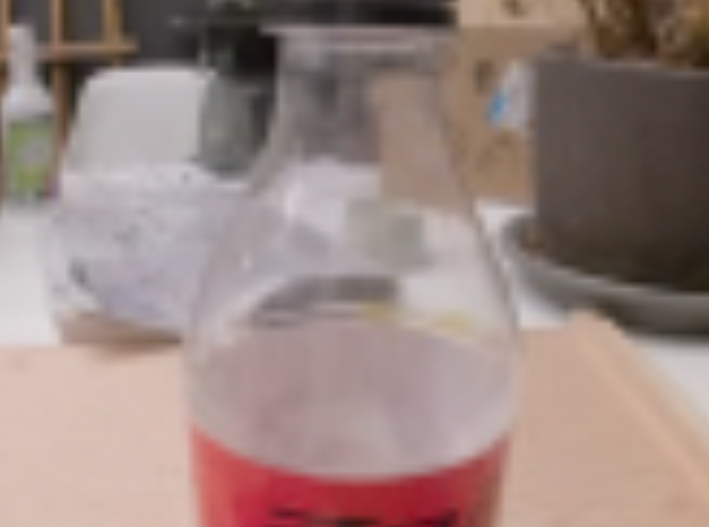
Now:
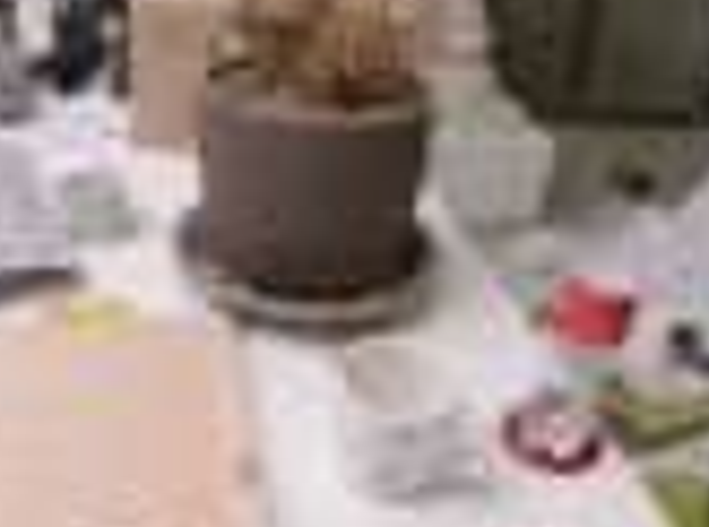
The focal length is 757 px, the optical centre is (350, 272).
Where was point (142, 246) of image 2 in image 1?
[447, 274]
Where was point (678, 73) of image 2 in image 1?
out of view
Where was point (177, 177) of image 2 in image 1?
[448, 216]
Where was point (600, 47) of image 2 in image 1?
out of view
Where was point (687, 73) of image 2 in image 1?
out of view
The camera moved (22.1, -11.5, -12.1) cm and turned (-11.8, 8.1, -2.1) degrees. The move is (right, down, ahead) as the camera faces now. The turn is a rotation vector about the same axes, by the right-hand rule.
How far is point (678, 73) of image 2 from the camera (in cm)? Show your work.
In image 1: out of view, so can't triangulate
Depth: about 362.8 cm
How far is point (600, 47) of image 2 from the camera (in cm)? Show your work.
In image 1: out of view, so can't triangulate
Depth: about 340.1 cm
